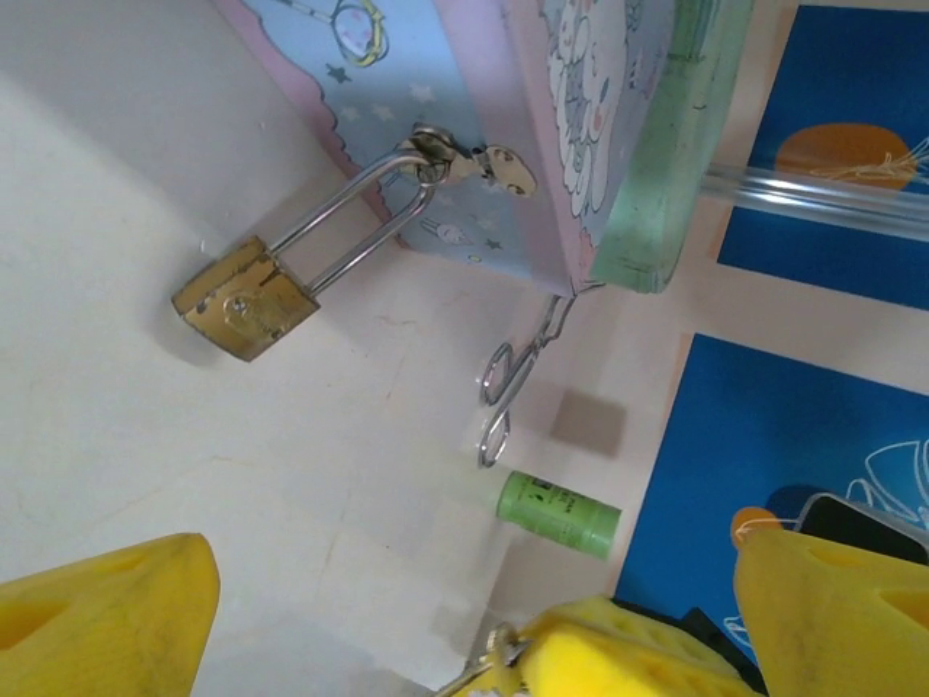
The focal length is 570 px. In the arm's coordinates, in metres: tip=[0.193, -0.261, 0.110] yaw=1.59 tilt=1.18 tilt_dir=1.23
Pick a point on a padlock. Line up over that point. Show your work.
Padlock: pixel (243, 301)
Where the gripper would land: (70, 390)
Error right in the image ≈ 0.037 m
Error up in the image ≈ 0.002 m
Image right, in the arm's axes = (cos(yaw), sin(yaw)) = (cos(1.59), sin(1.59)) = (-0.019, 1.000)
Image up, in the arm's axes = (-sin(yaw), cos(yaw)) = (-1.000, -0.019)
Move = error right × image right + error up × image up = 0.037 × (-0.019, 1.000) + 0.002 × (-1.000, -0.019) = (-0.003, 0.037) m
Target = tip + move = (0.193, -0.261) + (-0.003, 0.037) = (0.190, -0.224) m
Length of the move = √((-0.003)² + 0.037²) = 0.037 m
Lined up already (within 0.02 m)? 0.037 ≥ 0.02, so no
